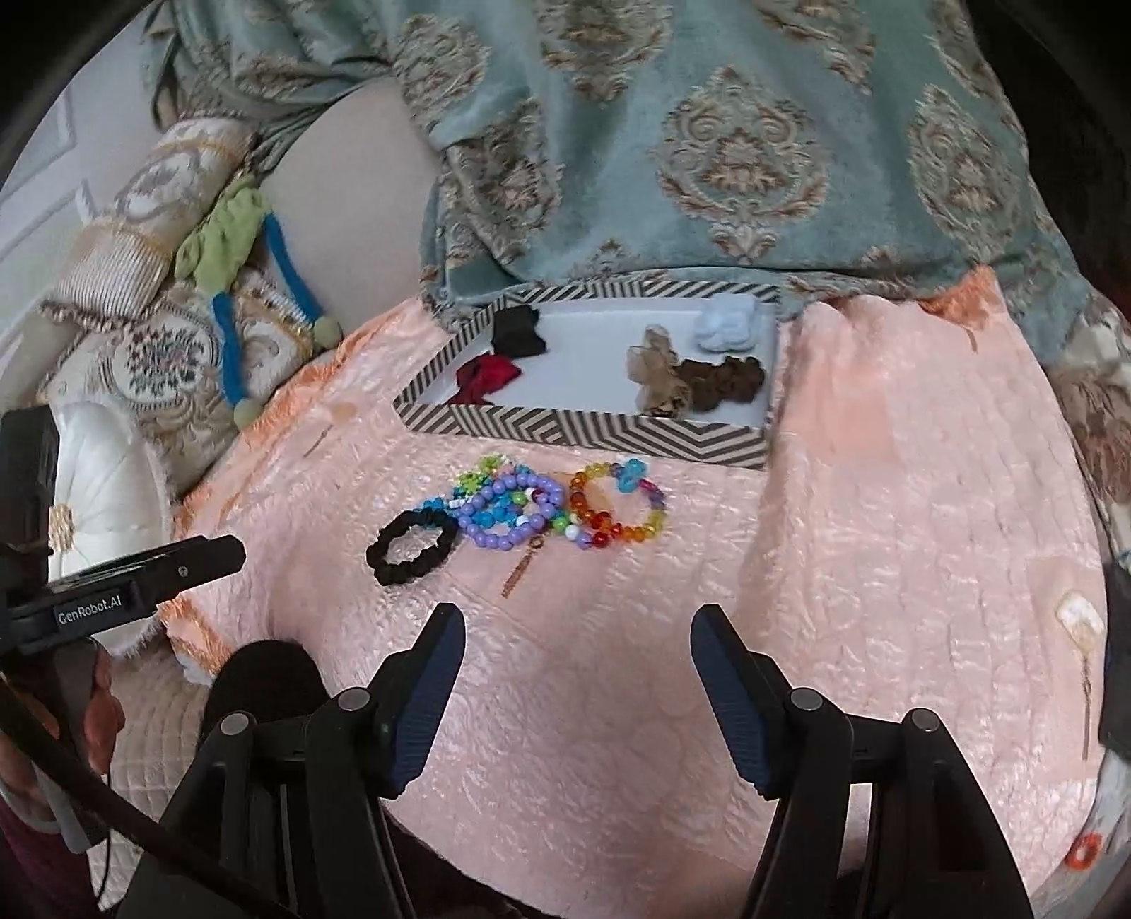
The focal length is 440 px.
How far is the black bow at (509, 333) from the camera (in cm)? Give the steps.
Real span: about 4.7 cm
Edges: (491, 338), (536, 328)
Span in the image = sqrt((536 - 491)^2 + (338 - 328)^2) = 46 px
Depth = focal length * real span / span in the image = 440 * 4.7 / 46 = 45.0 cm
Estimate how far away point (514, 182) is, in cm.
48.3
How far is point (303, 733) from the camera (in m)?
0.07
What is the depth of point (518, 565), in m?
0.26
